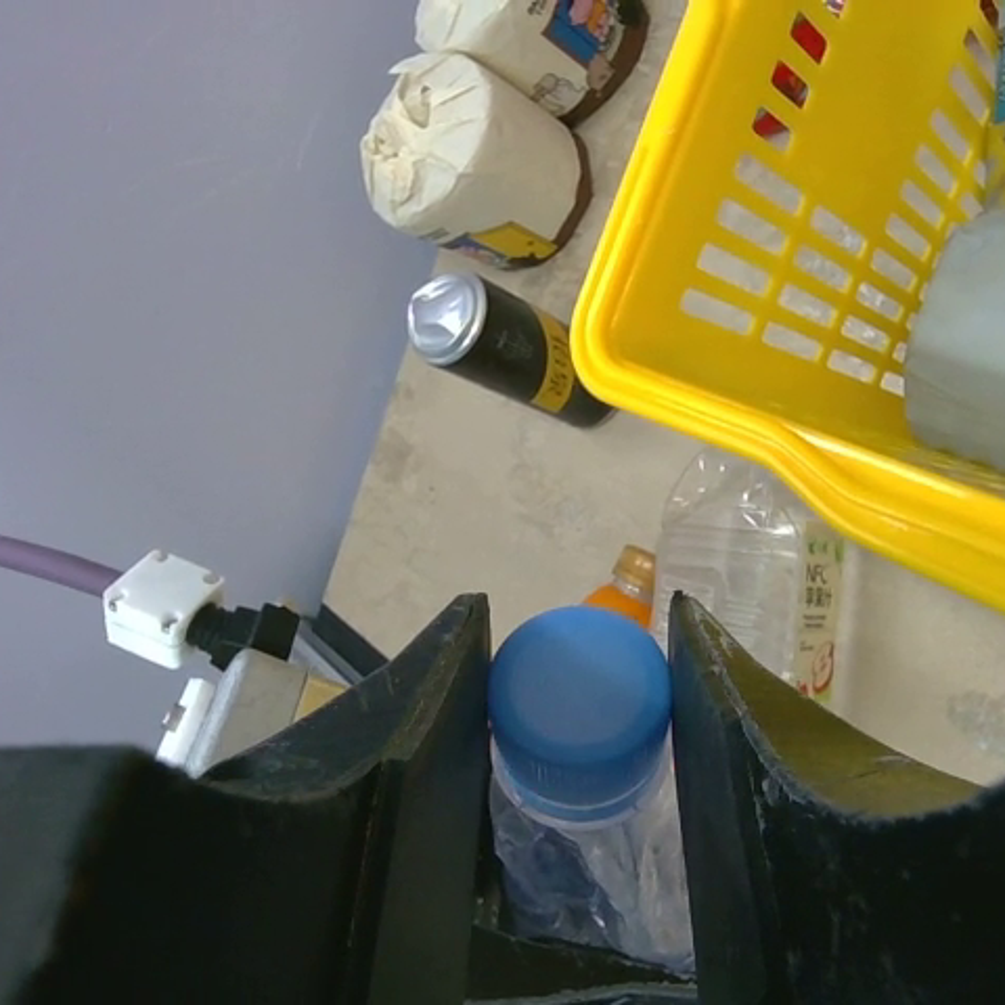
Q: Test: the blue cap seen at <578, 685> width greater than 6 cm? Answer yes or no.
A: No.
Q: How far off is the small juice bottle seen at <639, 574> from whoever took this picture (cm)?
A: Around 48.3 cm.
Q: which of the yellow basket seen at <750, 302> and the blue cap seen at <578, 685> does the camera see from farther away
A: The yellow basket.
